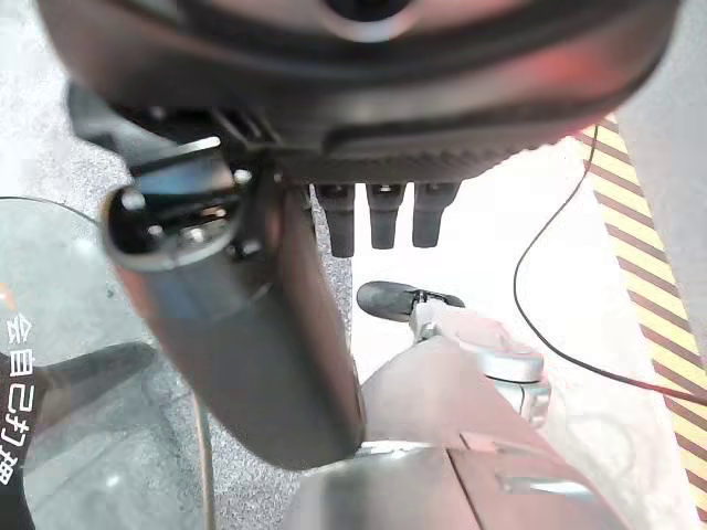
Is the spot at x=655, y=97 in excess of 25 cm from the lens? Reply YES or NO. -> YES
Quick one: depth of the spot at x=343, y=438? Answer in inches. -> 3.5 in
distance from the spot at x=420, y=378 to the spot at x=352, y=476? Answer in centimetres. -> 6.8 cm
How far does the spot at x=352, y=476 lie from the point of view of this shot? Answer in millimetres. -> 104 mm
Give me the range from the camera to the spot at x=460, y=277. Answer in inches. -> 23.0 in
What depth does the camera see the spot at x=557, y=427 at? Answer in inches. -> 20.6 in
